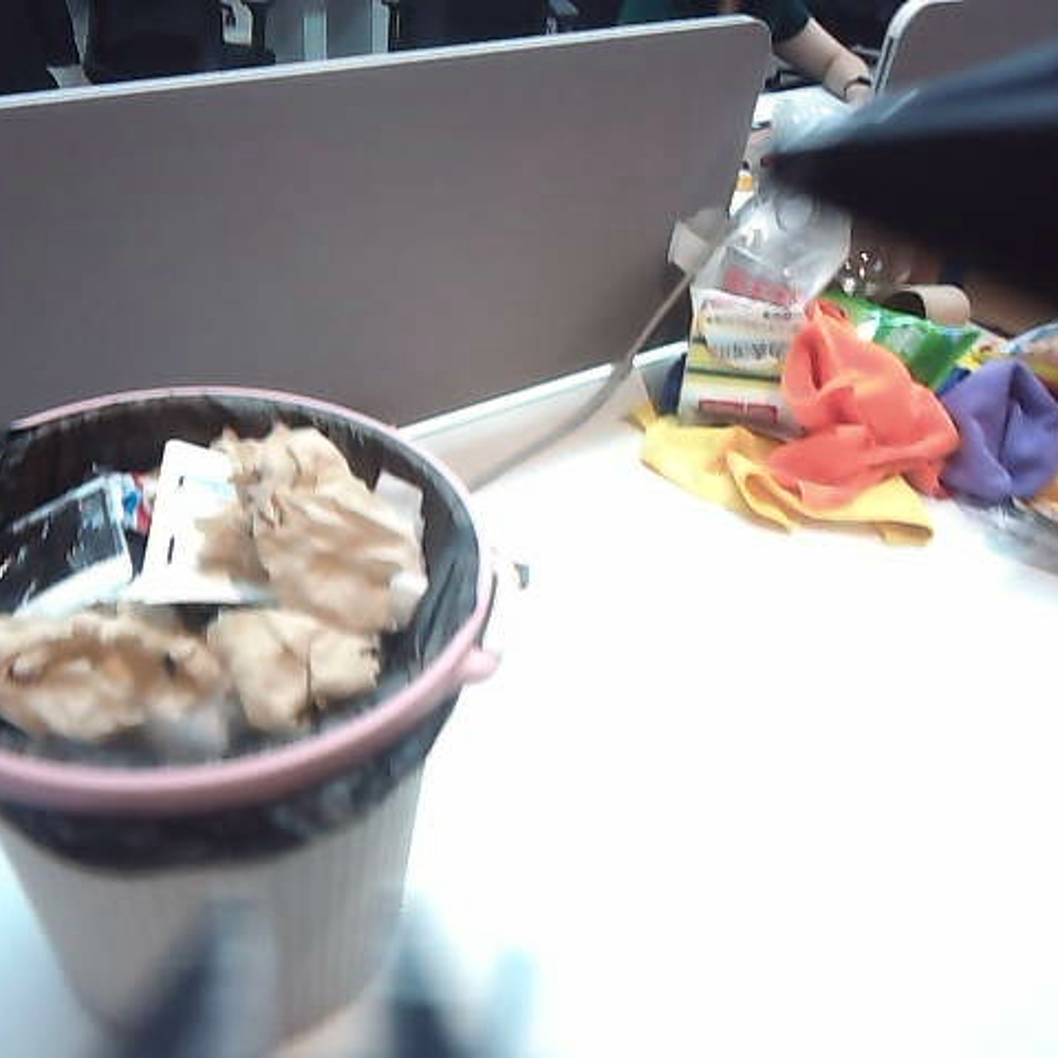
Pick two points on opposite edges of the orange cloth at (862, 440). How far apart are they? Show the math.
Actual size ≈ 17.2 cm
Endpoints: (783, 378), (929, 493)
Size in the image = sqrt((929 - 783)^2 + (493 - 378)^2) = 186 px
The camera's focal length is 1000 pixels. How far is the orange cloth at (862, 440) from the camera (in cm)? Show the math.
Distance from the camera = focal length * actual size / size in the image = 1000 * 17.2 / 186 = 92.5 cm
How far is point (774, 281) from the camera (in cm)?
92.3
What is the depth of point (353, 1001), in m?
0.529
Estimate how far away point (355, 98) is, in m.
0.723
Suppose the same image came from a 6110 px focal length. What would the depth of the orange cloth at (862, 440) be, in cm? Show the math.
Distance from the camera = focal length * actual size / size in the image = 6110 * 17.2 / 186 = 565.0 cm
